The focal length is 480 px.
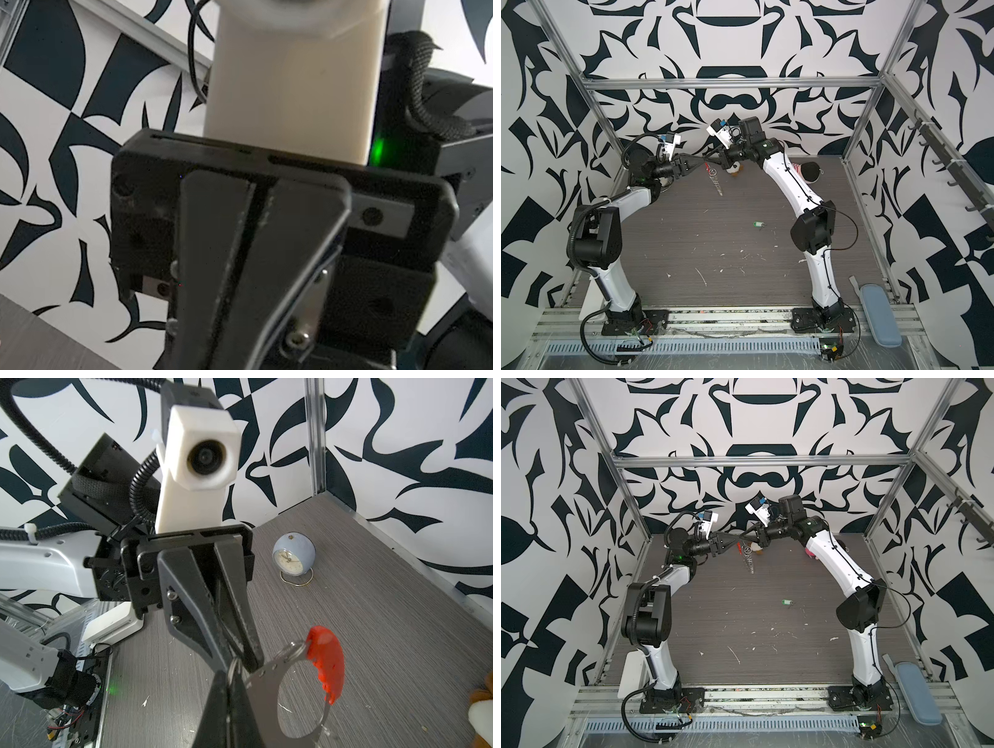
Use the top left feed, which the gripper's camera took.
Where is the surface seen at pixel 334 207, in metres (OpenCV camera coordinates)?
(0.021, 0.006, 0.136)

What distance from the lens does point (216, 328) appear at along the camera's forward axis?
11.0cm

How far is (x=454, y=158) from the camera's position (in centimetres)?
24.9

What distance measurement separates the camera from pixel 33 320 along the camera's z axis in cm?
70.1

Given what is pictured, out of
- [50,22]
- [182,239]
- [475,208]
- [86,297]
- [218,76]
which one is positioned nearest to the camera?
[182,239]

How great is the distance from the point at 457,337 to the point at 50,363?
497 millimetres

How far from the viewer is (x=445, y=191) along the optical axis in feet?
0.507

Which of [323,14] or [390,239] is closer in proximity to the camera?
[323,14]

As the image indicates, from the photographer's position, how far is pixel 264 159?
15.2 cm

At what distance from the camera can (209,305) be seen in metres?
0.113

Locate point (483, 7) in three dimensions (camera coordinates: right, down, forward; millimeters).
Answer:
(307, -218, 820)

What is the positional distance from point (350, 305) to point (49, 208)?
0.707 meters

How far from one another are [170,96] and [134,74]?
66 mm

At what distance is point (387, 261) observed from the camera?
15.8 centimetres

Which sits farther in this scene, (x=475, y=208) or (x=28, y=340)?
(x=28, y=340)

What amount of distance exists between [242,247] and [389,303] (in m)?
0.055

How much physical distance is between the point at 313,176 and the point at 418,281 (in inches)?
1.67

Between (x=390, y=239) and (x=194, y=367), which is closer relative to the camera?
(x=194, y=367)

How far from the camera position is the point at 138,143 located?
0.499 feet

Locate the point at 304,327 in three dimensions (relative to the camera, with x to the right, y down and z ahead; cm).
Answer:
(1.6, 4.0, 14.9)

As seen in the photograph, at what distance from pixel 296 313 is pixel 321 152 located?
0.047m

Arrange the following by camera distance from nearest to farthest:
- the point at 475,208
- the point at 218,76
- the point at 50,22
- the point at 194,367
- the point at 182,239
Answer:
1. the point at 194,367
2. the point at 182,239
3. the point at 218,76
4. the point at 475,208
5. the point at 50,22

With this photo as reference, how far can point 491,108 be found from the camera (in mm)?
268
